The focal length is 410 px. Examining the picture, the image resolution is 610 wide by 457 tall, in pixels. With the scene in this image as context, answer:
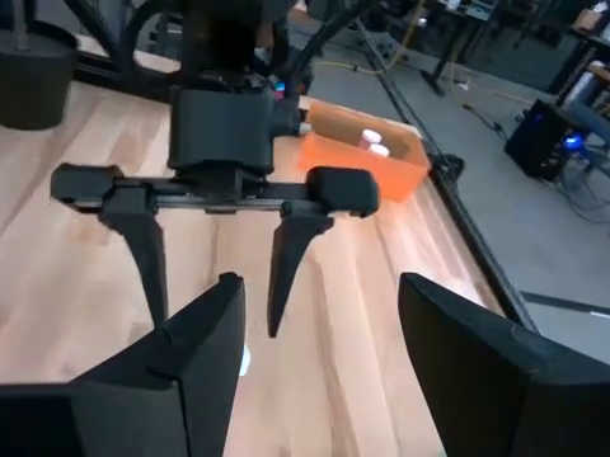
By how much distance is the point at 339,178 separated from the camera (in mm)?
242

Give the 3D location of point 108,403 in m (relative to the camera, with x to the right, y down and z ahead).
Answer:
(-0.020, 0.018, 0.041)

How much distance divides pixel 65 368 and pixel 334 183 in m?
0.232

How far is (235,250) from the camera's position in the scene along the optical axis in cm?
43.6

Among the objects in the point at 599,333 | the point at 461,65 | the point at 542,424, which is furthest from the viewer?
the point at 461,65

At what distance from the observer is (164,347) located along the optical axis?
0.067 metres

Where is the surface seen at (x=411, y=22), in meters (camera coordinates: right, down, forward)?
(1.122, -2.190, 4.363)

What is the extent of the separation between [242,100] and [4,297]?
10.48 inches

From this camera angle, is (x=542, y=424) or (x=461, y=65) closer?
(x=542, y=424)

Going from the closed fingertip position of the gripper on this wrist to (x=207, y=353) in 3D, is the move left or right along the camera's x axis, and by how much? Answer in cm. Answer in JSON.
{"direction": "left", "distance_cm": 2.4}

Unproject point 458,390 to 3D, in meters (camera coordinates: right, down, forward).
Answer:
(0.029, 0.031, 0.079)

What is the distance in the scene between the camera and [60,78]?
459 mm

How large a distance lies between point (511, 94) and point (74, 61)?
206.52 inches

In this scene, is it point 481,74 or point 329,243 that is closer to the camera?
point 329,243

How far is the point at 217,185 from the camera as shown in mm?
224

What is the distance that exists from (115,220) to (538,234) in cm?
282.2

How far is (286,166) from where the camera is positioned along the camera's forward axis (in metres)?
0.599

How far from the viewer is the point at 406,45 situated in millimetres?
4588

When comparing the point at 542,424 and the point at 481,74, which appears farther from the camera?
the point at 481,74

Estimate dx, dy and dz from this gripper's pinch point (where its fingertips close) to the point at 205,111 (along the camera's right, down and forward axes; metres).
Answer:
(-0.053, -0.072, 0.078)

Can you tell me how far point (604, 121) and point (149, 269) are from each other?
371.0cm

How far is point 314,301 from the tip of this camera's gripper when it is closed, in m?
0.311

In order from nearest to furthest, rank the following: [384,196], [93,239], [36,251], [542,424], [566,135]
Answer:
1. [542,424]
2. [36,251]
3. [93,239]
4. [384,196]
5. [566,135]

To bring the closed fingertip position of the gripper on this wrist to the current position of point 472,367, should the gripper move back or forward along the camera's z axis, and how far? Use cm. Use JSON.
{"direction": "back", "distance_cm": 3.6}

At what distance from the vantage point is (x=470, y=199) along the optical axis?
2.657 m

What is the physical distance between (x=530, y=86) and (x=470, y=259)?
517.1 cm

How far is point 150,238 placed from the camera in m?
0.224
